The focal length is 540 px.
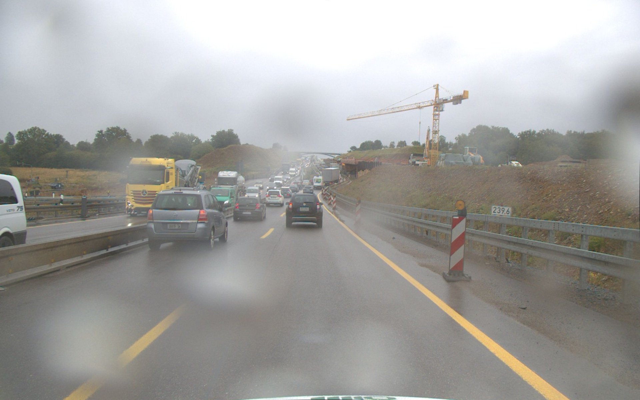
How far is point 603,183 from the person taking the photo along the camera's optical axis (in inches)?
938

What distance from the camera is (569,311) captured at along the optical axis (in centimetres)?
759

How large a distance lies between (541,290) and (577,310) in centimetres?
198

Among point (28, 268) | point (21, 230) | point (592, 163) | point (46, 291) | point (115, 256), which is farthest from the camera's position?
point (592, 163)

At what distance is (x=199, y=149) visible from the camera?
14.1 meters

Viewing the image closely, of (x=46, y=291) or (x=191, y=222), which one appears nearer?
(x=46, y=291)

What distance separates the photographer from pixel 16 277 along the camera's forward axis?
29.4 feet

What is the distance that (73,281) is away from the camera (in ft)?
31.2

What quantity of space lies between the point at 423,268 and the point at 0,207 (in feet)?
27.0

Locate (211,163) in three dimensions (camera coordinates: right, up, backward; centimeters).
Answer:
(-297, 84, -1404)

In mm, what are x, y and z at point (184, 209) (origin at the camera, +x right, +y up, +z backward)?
(-3647, -301, -13915)

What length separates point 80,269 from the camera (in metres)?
11.0

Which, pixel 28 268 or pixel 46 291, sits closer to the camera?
pixel 46 291

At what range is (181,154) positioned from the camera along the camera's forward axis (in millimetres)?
13971

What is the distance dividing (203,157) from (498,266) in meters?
7.80

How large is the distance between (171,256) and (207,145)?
2.88 m

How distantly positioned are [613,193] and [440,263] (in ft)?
49.7

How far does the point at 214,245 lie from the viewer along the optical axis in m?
14.1

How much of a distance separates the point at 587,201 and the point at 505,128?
49.1 feet

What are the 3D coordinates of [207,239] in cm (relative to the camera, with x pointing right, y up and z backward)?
(-310, -106, -1413)

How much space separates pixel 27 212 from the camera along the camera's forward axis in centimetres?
1136

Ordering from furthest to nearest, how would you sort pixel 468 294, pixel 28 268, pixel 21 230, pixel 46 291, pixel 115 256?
1. pixel 115 256
2. pixel 21 230
3. pixel 468 294
4. pixel 28 268
5. pixel 46 291
